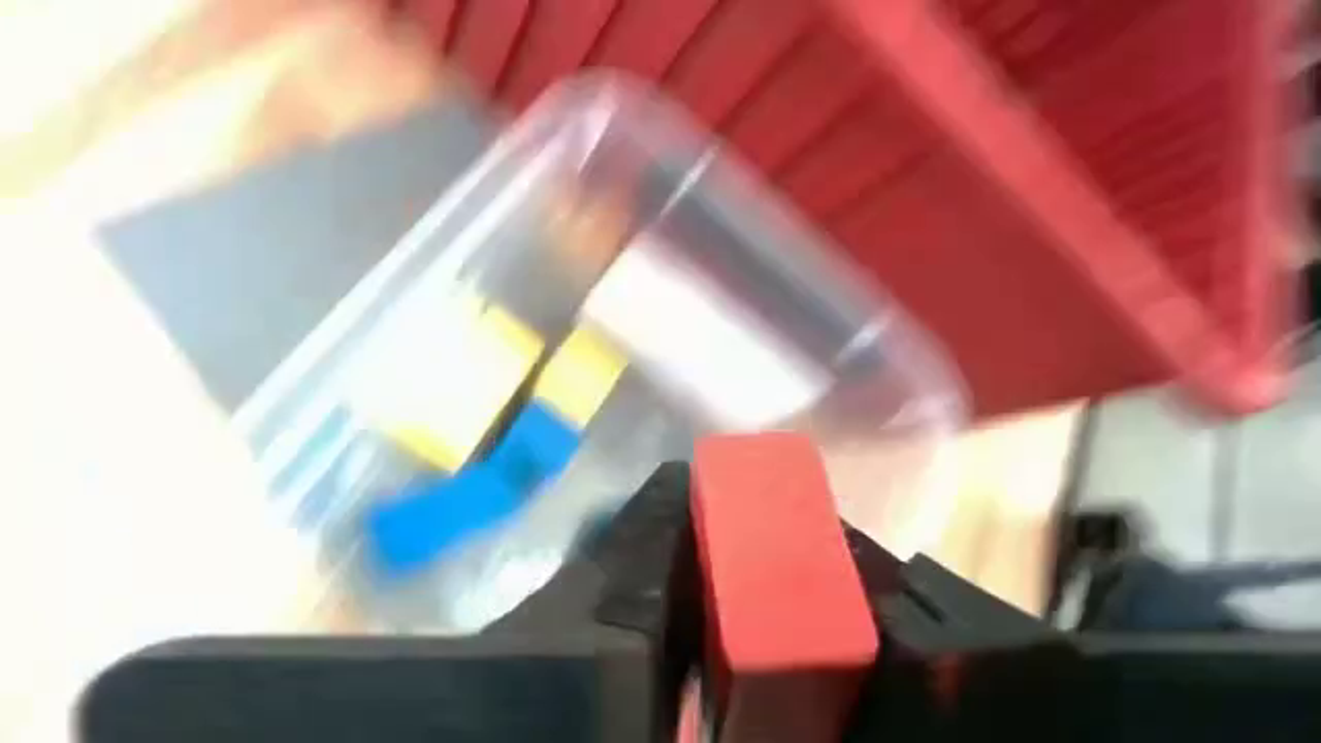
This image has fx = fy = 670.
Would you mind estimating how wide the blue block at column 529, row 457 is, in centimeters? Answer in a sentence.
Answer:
The blue block at column 529, row 457 has a width of 2.9cm.
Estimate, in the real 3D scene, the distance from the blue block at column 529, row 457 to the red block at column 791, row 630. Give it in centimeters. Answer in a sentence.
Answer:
The direct distance between the blue block at column 529, row 457 and the red block at column 791, row 630 works out to 25.2cm.
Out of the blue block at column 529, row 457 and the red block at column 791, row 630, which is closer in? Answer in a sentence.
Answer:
Looking at the blue block at column 529, row 457 and the red block at column 791, row 630, the camera sits closer to the red block.
